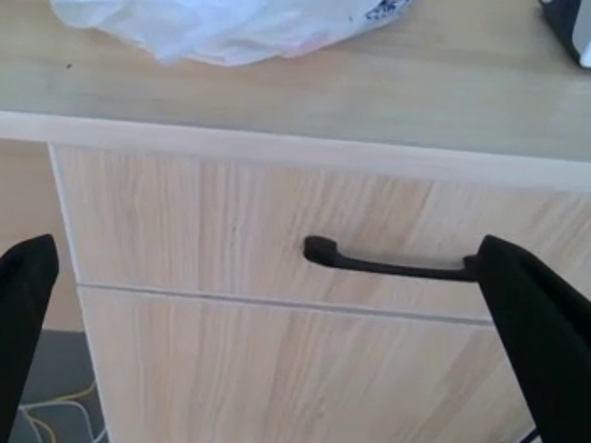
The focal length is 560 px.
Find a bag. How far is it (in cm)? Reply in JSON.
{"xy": [228, 14], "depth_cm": 28.8}
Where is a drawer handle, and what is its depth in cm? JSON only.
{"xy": [322, 255], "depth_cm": 35.0}
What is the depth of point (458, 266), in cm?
36.3
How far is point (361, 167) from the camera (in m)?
0.298
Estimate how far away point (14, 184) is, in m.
0.966
